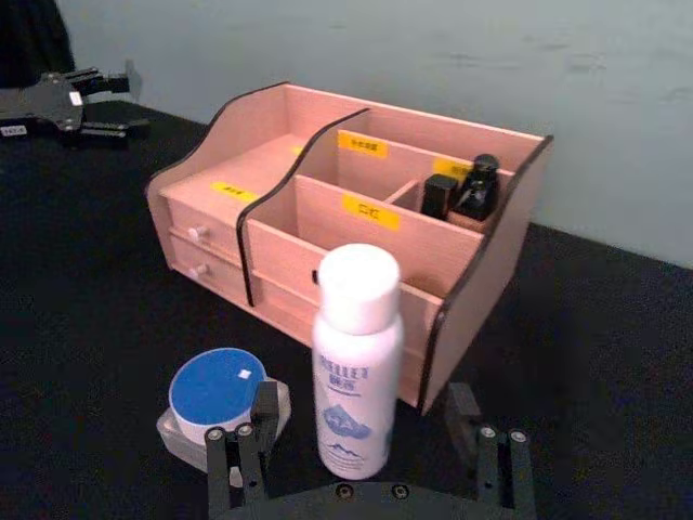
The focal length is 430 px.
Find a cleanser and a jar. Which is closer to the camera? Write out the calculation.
Cleanser: at (355, 364), depth ≈ 18.8 cm
Jar: at (221, 403), depth ≈ 23.1 cm
Comparison: 18.8 < 23.1
Answer: cleanser
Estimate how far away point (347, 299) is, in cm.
17.2
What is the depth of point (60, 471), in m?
0.26
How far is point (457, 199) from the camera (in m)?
0.29
